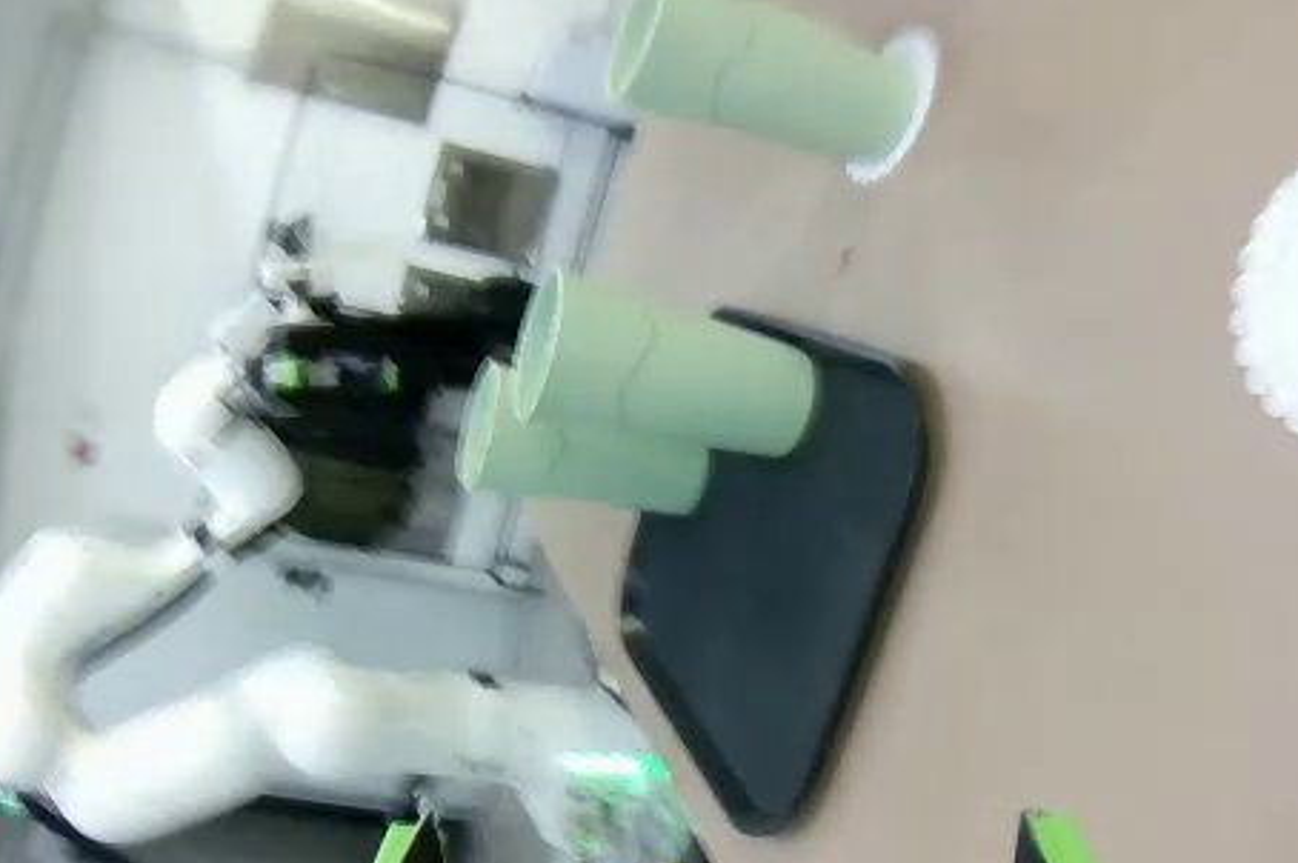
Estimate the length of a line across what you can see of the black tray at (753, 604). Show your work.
True span ~ 26.2 cm
Opposite edges: (693, 757), (846, 345)
Span in the image = sqrt((846 - 693)**2 + (757 - 345)**2) = 439 px
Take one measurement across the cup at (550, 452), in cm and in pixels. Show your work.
True span ~ 17.2 cm
Opposite edges: (465, 418), (690, 510)
Span in the image = sqrt((690 - 465)**2 + (510 - 418)**2) = 243 px
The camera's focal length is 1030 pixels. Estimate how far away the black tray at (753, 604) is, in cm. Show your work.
Depth = focal length * true span / span in the image = 1030 * 26.2 / 439 = 61.5 cm
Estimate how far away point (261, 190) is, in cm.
374.7
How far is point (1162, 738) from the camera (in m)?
0.32
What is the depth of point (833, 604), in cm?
53.0
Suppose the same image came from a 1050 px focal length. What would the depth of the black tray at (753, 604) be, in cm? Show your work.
Depth = focal length * true span / span in the image = 1050 * 26.2 / 439 = 62.7 cm
